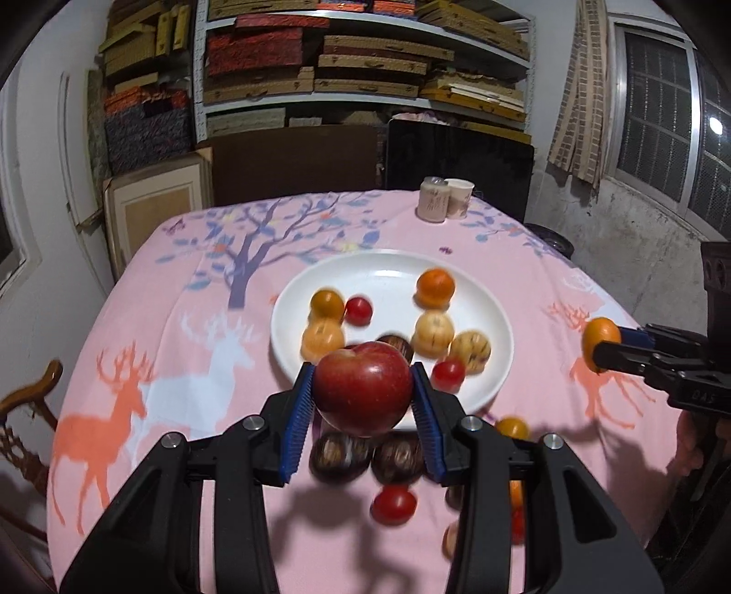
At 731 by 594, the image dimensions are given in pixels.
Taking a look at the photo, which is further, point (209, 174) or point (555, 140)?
point (555, 140)

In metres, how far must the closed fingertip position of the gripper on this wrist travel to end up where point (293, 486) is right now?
0.129

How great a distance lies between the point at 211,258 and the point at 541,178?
192.5 cm

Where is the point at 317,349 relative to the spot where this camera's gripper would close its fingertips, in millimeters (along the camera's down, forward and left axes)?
(10, 125, 41)

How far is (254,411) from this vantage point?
226 millimetres

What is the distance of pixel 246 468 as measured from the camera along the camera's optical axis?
0.191 ft

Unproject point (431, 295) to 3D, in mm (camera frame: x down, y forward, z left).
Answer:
(-7, 329, -84)

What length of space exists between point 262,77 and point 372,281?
124.3 cm

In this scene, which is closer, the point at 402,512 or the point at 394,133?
the point at 402,512

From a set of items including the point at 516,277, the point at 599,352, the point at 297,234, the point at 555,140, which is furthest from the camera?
the point at 555,140

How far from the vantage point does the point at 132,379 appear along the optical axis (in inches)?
8.73

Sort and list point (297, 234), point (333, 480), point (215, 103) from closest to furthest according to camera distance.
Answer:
point (333, 480)
point (297, 234)
point (215, 103)

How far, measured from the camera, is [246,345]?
11.37 inches

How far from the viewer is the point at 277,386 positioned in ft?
0.821

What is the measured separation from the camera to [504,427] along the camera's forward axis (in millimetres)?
193

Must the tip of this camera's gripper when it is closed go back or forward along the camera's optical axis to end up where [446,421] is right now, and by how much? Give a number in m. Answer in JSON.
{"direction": "back", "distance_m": 0.050}

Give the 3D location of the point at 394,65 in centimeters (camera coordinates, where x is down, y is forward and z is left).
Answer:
(-116.1, 101.4, -16.5)

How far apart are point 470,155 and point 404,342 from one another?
1470 mm

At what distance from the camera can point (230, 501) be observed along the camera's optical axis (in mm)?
47

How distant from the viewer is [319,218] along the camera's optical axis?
56.3 cm

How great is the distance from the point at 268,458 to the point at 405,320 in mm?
271

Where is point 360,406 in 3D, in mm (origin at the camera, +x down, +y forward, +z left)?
(38, 97, 0)

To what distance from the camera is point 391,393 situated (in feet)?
0.330

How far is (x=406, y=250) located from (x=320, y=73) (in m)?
1.183

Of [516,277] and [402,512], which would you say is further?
[516,277]

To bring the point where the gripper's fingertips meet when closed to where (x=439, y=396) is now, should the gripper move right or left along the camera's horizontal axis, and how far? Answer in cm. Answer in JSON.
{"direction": "right", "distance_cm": 2.8}

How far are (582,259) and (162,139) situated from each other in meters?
2.444
